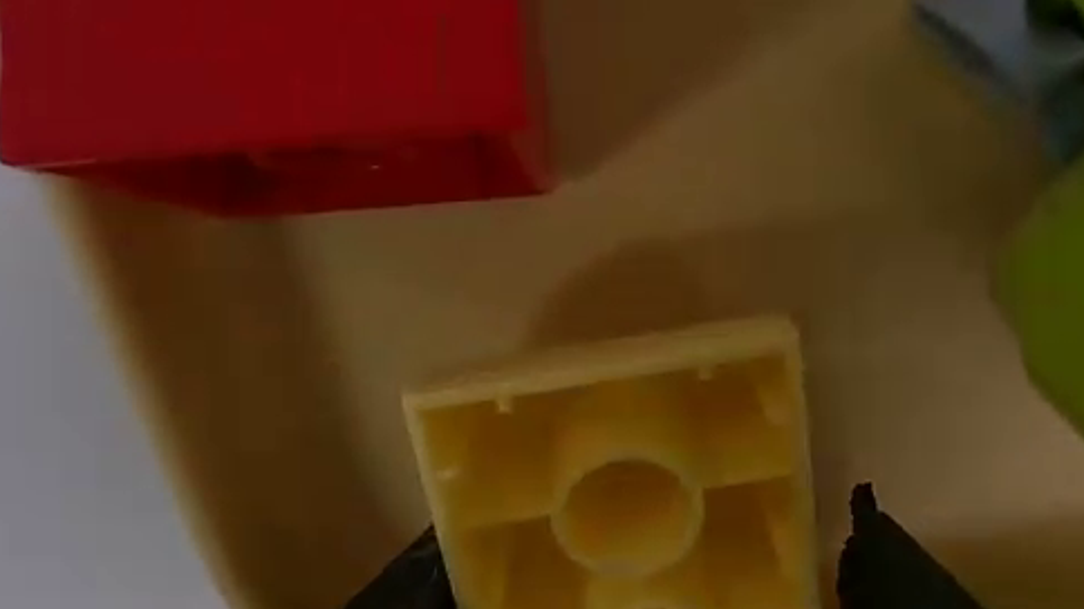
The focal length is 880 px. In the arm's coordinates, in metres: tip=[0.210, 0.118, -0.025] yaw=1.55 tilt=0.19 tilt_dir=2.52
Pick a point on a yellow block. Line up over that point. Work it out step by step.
Yellow block: at (502, 596)
Where the gripper would land: (657, 563)
Error right in the image ≈ -0.015 m
Error up in the image ≈ 0.007 m (as if seen from straight overhead; perspective puts the point's pixel below the landing spot)
Image right, in the arm's axes = (cos(yaw), sin(yaw)) = (cos(1.55), sin(1.55)) = (0.021, 1.000)
Image up, in the arm's axes = (-sin(yaw), cos(yaw)) = (-1.000, 0.021)
Move = error right × image right + error up × image up = -0.015 × (0.021, 1.000) + 0.007 × (-1.000, 0.021) = (-0.007, -0.015) m
Goal = tip + move = (0.210, 0.118) + (-0.007, -0.015) = (0.203, 0.103) m
Distance to move = √((-0.007)² + (-0.015)²) = 0.017 m
Lined up before moving (within 0.02 m)? 0.017 < 0.02, so yes
